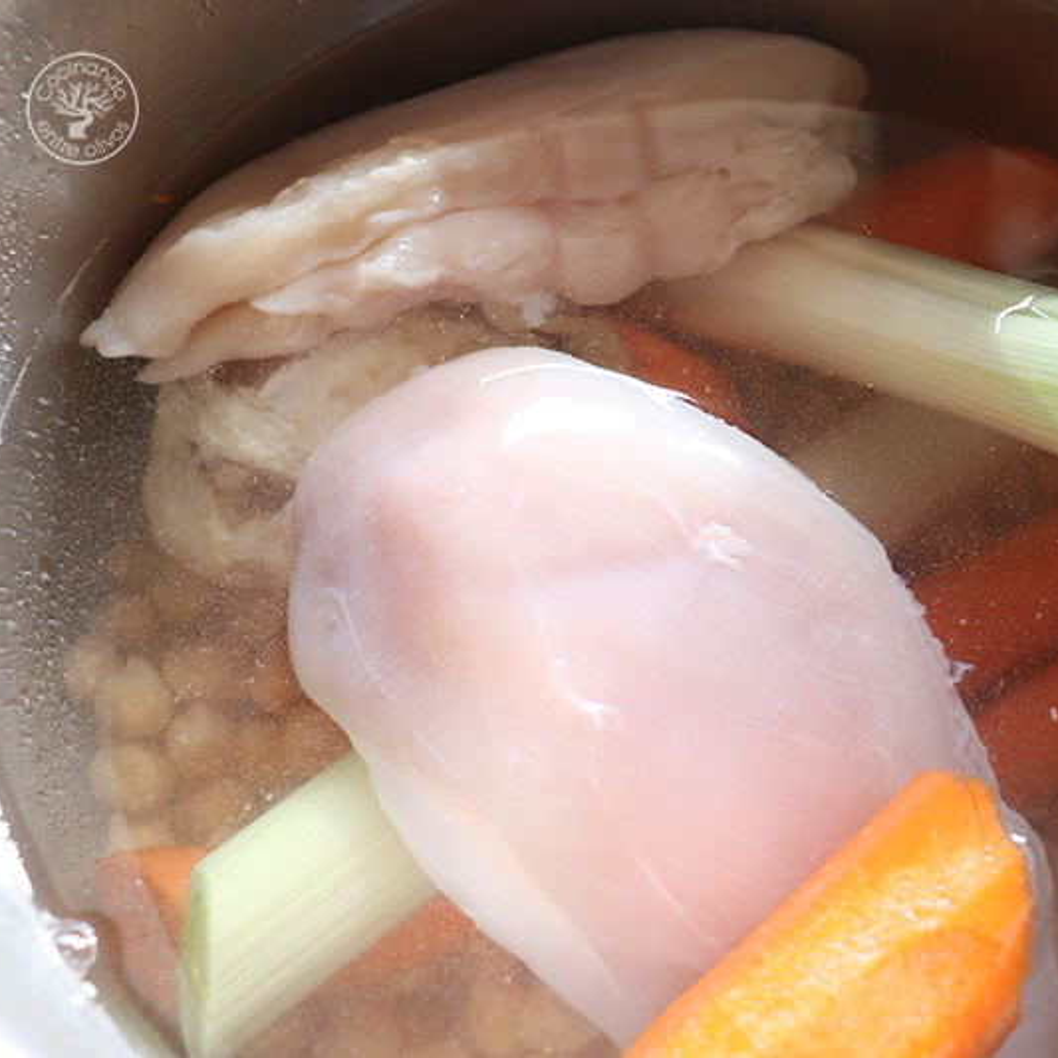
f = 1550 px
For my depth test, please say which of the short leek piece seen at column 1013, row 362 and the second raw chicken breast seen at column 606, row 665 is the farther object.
the short leek piece
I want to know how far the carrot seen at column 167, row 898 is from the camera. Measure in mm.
215 mm
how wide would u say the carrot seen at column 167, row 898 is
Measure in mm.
24 mm
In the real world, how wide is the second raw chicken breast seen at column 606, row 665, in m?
0.085 m
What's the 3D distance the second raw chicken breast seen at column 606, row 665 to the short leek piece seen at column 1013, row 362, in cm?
8.0 cm
